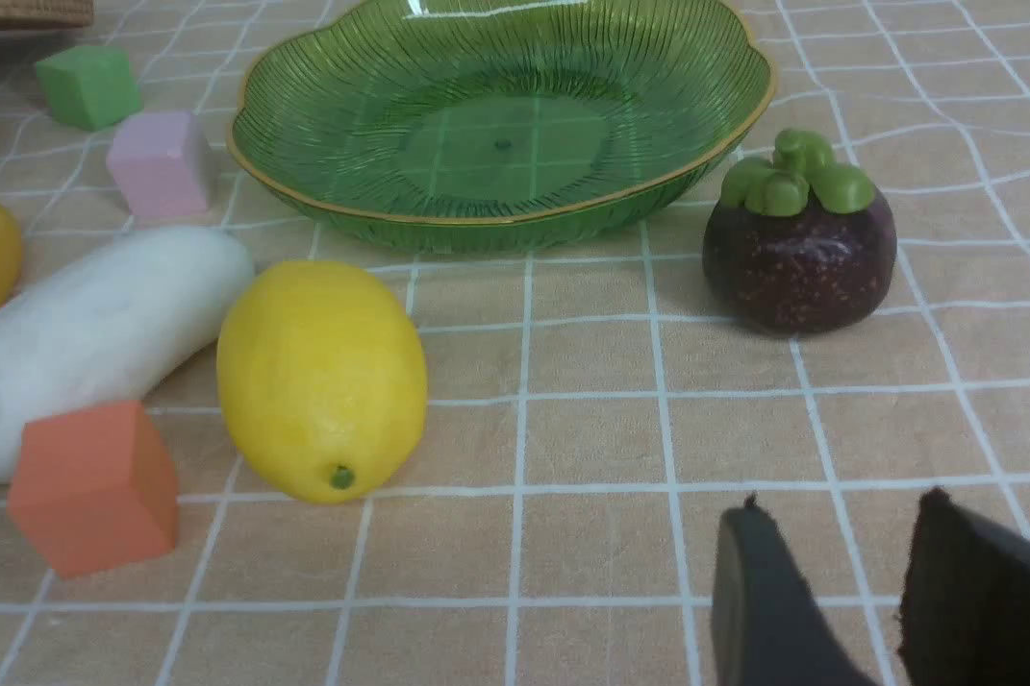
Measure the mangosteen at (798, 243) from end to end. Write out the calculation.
True size ≈ 6.7 cm
Edge pixels: (723, 177), (874, 310)
Apparent size = √((874 - 723)² + (310 - 177)²) = 201 px
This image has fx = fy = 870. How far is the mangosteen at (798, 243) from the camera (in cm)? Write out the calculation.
Distance from the camera = focal length · true size / apparent size = 870 · 6.7 / 201 = 29.0 cm
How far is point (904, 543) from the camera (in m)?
0.248
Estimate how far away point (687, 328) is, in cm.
32.2
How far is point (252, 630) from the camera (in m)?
0.249
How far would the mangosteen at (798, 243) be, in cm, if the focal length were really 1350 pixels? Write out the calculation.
Distance from the camera = focal length · true size / apparent size = 1350 · 6.7 / 201 = 45.0 cm
